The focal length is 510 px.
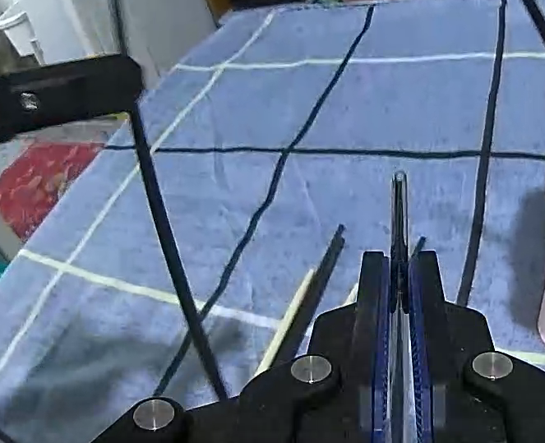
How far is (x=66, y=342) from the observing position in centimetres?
36.2

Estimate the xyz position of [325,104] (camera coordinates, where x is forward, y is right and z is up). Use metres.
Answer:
(0.466, 0.049, 0.109)

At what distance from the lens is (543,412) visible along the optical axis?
0.065 m

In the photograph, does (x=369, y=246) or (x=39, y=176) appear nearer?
(x=369, y=246)

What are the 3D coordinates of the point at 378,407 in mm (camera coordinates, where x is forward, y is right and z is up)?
(77, 16, -30)

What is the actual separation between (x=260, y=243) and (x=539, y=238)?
7.50 inches

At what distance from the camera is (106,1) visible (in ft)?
4.121

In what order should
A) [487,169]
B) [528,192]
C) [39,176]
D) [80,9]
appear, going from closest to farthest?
[528,192], [487,169], [80,9], [39,176]

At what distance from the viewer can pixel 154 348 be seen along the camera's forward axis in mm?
332

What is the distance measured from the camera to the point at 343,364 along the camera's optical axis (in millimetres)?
86

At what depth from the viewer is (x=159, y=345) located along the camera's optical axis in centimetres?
33.4

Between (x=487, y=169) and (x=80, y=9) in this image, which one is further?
(x=80, y=9)

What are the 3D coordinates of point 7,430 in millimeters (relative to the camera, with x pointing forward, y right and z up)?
(318, -204, -159)

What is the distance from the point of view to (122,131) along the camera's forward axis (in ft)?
1.854

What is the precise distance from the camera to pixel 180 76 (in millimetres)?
619

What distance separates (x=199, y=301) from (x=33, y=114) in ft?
0.779

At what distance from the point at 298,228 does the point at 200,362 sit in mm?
120

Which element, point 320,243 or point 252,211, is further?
point 252,211

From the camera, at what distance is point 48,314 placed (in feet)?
1.280

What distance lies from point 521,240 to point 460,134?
11.7 cm

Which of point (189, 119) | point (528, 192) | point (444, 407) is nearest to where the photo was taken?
point (444, 407)

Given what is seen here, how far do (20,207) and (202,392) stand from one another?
6.373 feet

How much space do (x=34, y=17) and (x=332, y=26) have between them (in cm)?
171.6
